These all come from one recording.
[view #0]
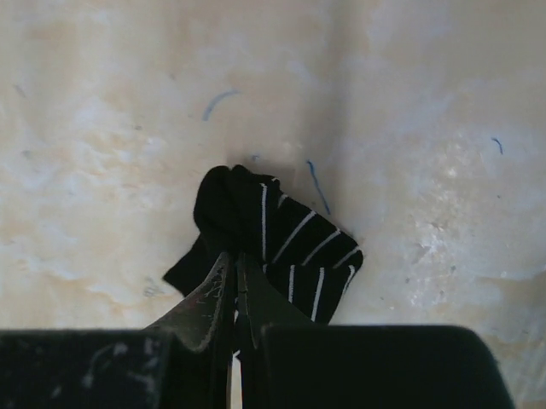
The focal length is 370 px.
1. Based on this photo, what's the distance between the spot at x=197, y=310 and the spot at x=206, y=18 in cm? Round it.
12
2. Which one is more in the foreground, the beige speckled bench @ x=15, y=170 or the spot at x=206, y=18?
spot at x=206, y=18
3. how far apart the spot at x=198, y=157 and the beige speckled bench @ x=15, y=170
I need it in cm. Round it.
11
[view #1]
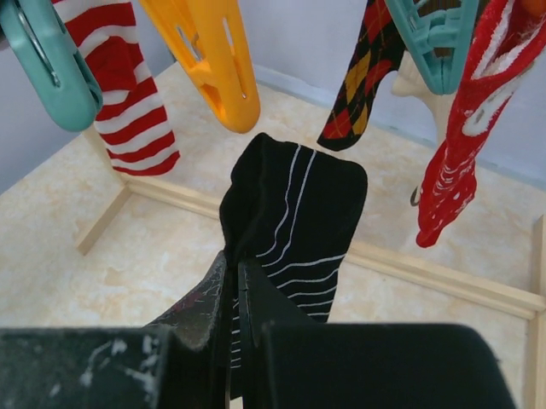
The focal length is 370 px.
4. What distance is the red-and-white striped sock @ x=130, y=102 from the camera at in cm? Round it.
32
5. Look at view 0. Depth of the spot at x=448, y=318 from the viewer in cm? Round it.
16
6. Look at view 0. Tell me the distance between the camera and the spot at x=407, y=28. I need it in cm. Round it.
13
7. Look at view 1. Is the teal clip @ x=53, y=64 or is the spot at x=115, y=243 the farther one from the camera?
spot at x=115, y=243
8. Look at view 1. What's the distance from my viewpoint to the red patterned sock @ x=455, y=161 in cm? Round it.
23
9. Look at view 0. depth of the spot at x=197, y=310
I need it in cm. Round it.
8
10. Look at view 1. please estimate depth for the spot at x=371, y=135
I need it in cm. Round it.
63
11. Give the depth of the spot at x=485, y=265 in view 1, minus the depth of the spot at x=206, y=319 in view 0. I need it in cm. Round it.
40
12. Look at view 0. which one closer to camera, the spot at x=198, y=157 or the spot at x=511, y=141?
spot at x=511, y=141
